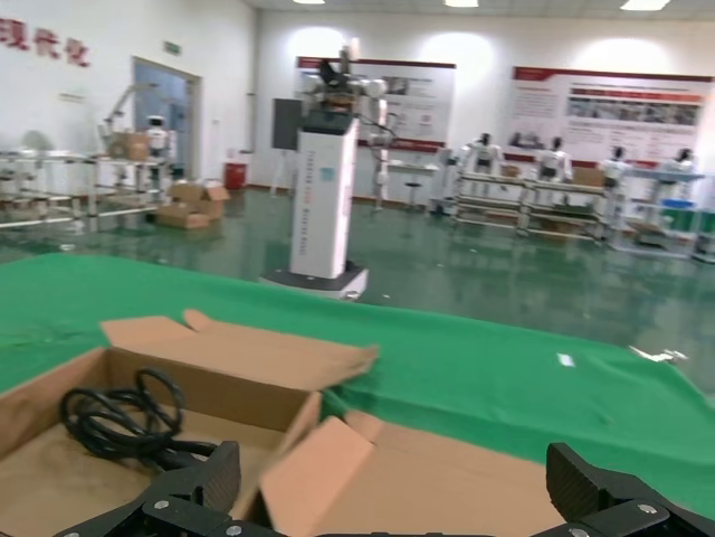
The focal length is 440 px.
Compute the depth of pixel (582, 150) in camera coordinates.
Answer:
Roughly 6.27 metres.
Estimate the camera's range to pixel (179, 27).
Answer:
Somewhere near 5.84 metres.
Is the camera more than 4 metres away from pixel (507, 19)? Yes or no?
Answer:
Yes
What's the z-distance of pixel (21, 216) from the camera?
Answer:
Estimated at 4.21 metres.
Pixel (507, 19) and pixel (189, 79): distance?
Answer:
Just about 4.60 metres.
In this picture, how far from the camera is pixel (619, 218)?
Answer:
5.82 metres, roughly.
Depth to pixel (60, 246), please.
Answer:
The camera is 3.80 metres from pixel (60, 246).
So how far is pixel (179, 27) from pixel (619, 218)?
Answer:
About 6.45 metres.
